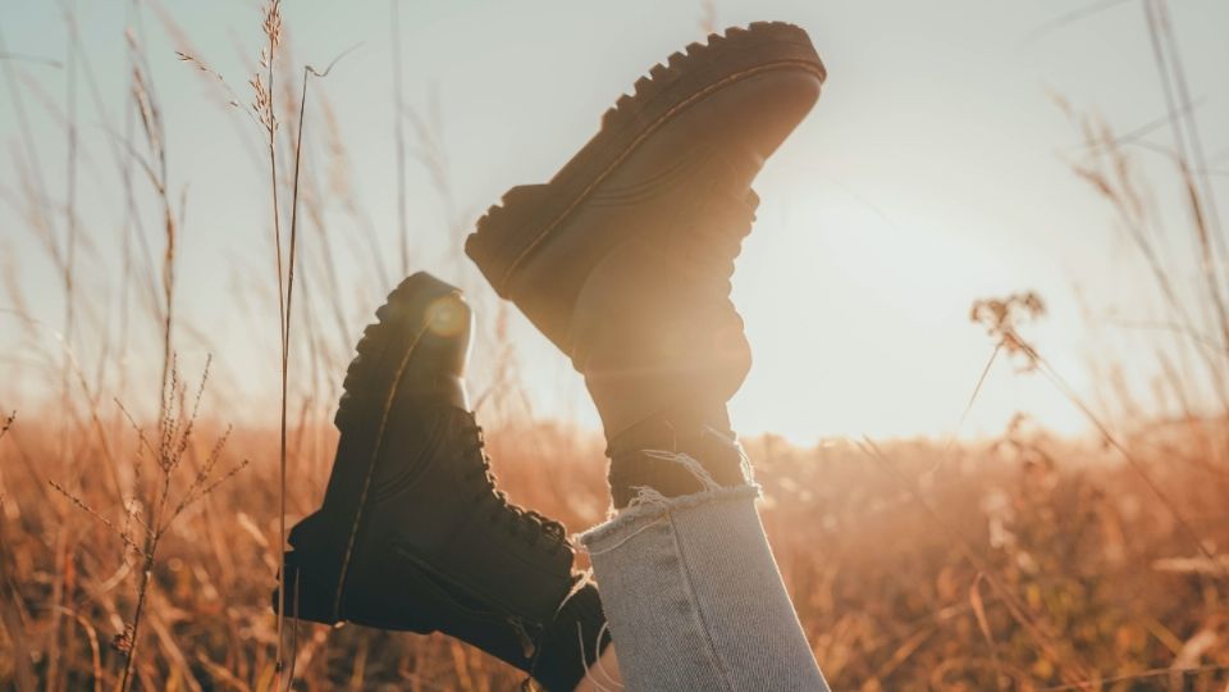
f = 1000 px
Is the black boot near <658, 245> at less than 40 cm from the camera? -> no
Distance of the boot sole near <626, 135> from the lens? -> 68.0 cm
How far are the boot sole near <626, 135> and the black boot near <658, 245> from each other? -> 8.4 cm
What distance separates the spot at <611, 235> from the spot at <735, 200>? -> 9.4 cm
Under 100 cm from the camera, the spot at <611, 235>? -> yes
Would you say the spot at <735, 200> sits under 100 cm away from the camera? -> yes
